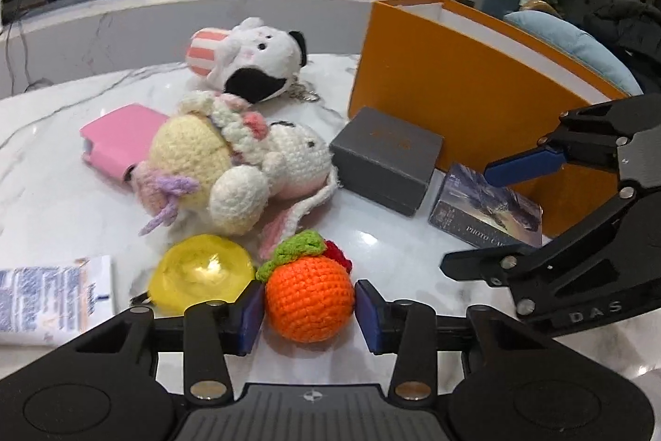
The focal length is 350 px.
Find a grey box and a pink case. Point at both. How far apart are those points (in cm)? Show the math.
Grey box: at (385, 161), depth ≈ 23.0 cm
Pink case: at (120, 138), depth ≈ 22.8 cm
Offset in the image plane ≈ 19.3 cm
Depth offset = 23.0 - 22.8 = 0.2 cm
Total distance = √(offset in the image plane² + depth offset²) = √(19.3² + 0.2²) = 19.3 cm
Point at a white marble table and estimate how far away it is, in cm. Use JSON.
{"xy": [21, 183], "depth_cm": 21.1}
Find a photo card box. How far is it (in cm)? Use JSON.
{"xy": [489, 211], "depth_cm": 22.7}
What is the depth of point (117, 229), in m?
0.200
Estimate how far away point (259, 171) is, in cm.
17.5
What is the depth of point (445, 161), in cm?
28.4
